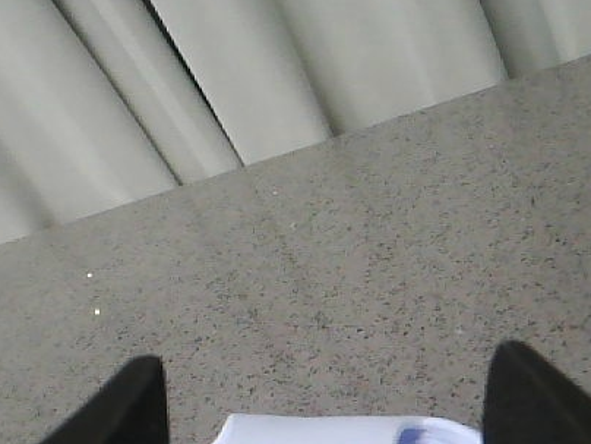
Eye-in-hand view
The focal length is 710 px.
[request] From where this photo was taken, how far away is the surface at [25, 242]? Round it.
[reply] I'd estimate 79 centimetres.
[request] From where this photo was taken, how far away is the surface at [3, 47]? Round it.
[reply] I'd estimate 68 centimetres.
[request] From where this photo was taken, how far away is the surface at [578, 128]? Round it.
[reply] I'd estimate 50 centimetres.
